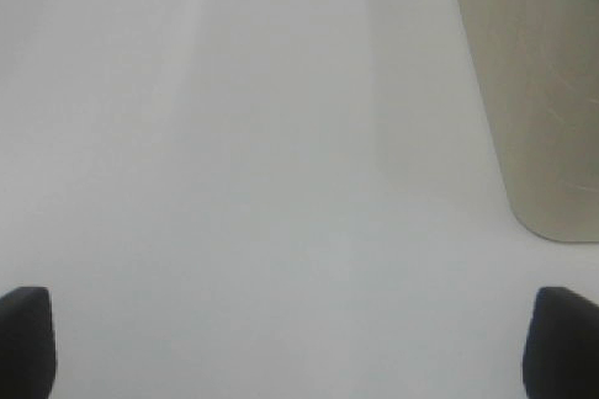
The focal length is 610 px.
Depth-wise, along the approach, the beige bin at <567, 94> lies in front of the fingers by 20.5 cm.
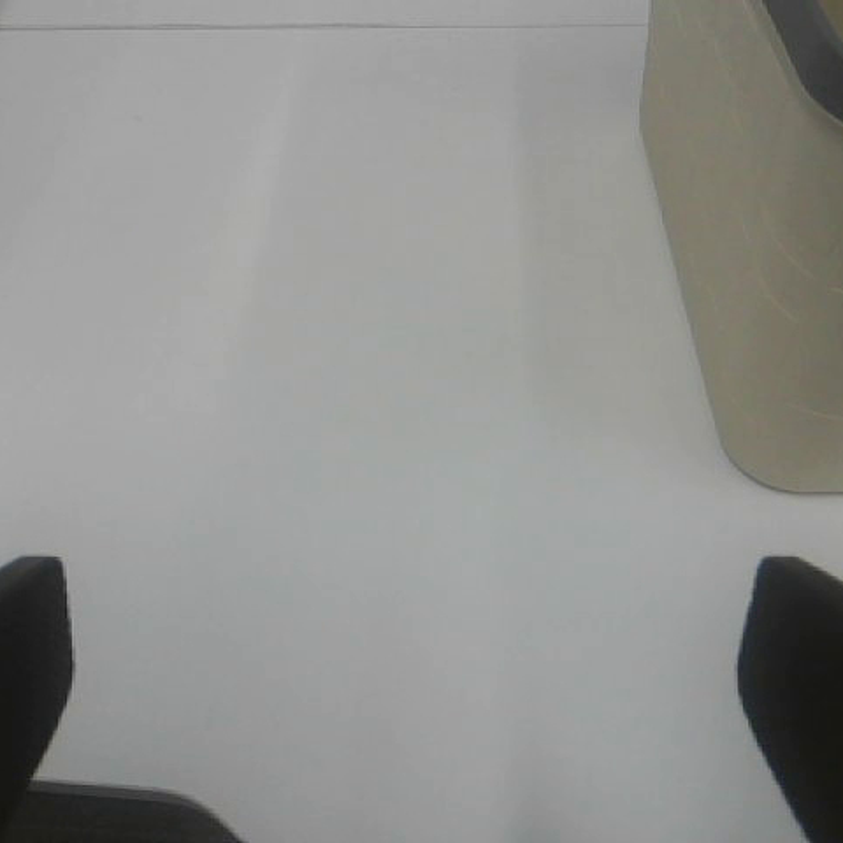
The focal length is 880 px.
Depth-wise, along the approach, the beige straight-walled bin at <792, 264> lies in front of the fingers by 20.8 cm.
